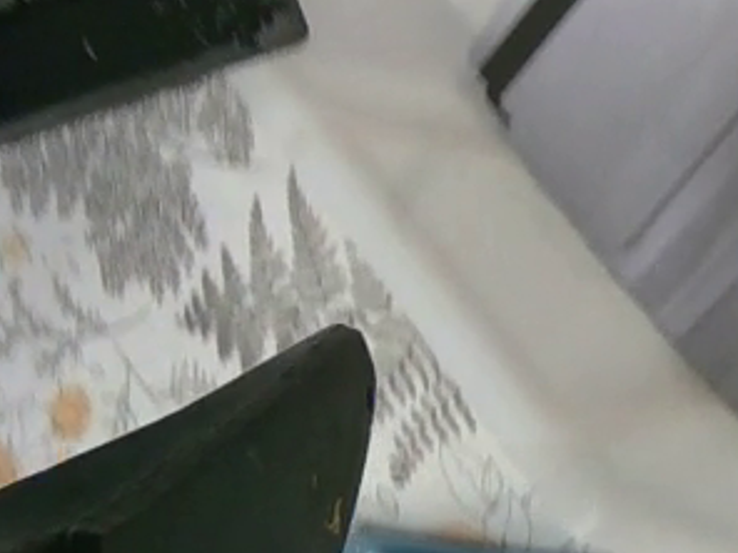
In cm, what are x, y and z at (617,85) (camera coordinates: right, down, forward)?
(6.3, -4.9, 26.8)

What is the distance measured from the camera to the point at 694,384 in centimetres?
25.8

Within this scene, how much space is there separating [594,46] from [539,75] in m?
0.02

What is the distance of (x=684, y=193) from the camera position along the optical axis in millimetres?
258

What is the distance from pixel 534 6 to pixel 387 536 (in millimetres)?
161

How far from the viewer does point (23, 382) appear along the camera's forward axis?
43.9 cm

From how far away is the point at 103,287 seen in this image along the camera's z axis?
411 millimetres

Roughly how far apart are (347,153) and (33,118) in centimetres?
6.3

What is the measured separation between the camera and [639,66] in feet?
0.86

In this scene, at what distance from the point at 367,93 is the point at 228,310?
13.1 centimetres

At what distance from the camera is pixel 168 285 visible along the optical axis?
39.0 cm

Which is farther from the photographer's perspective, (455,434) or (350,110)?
(455,434)

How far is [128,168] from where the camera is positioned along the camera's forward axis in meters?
0.40

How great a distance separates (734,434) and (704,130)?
75 mm

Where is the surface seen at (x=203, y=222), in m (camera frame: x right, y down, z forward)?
(-0.052, -0.018, 0.379)

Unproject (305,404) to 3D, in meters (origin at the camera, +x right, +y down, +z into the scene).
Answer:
(-0.006, 0.014, 0.128)

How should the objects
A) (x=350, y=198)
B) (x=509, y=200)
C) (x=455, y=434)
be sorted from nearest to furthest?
(x=350, y=198)
(x=509, y=200)
(x=455, y=434)

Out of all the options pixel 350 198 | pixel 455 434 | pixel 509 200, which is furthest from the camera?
pixel 455 434

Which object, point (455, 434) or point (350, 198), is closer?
point (350, 198)

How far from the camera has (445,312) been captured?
0.23 metres

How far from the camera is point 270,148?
35.9cm

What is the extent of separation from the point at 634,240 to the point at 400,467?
10.5 centimetres
